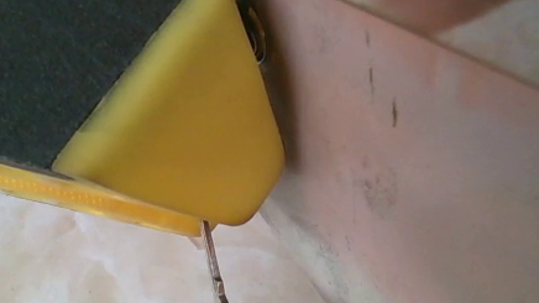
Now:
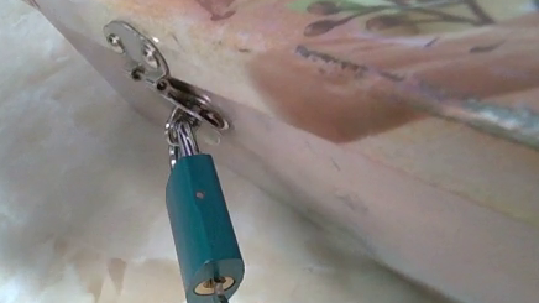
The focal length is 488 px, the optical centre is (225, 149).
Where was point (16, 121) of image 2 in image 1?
hidden
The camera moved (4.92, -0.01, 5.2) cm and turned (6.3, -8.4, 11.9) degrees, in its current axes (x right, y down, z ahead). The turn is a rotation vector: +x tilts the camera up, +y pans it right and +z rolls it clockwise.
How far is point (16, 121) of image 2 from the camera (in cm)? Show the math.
Match in image 1: hidden, so can't triangulate
Depth ≈ 28.6 cm
